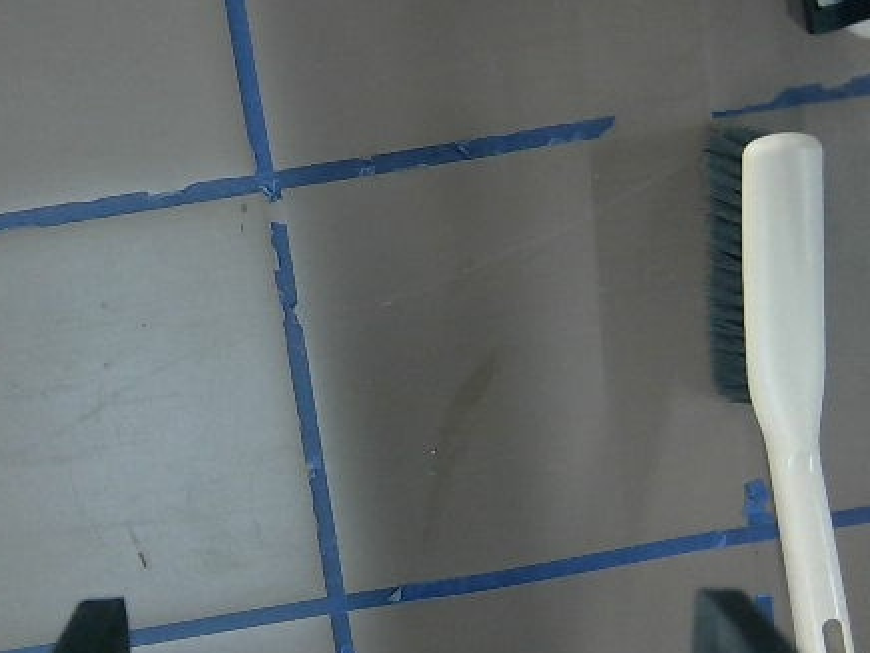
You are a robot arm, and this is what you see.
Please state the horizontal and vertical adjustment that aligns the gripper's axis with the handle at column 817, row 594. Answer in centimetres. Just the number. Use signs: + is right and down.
+22.1, +12.4
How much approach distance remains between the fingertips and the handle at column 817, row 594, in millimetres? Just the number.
278
